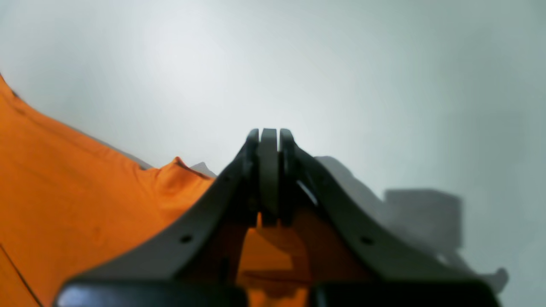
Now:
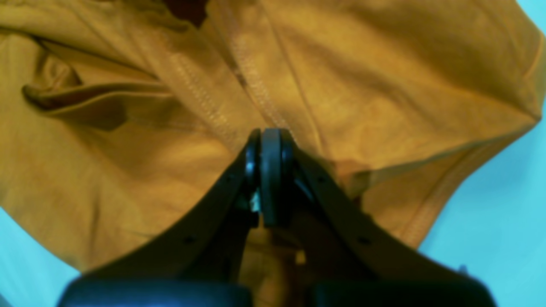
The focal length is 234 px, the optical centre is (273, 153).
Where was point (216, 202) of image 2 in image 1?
on the gripper
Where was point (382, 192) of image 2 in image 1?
out of view
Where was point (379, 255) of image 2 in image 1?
on the gripper
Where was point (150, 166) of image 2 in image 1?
out of view
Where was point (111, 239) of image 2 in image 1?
out of view
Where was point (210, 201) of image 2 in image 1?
on the gripper
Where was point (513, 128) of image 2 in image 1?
out of view
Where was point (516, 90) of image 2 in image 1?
out of view
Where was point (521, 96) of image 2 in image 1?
out of view
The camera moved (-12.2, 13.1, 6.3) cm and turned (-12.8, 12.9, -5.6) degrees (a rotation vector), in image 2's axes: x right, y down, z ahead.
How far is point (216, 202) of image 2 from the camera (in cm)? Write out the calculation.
In image 1: it moves with the camera, so can't triangulate
Depth ≈ 7.2 cm
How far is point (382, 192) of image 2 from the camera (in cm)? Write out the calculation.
In image 1: out of view, so can't triangulate
Depth ≈ 11.9 cm
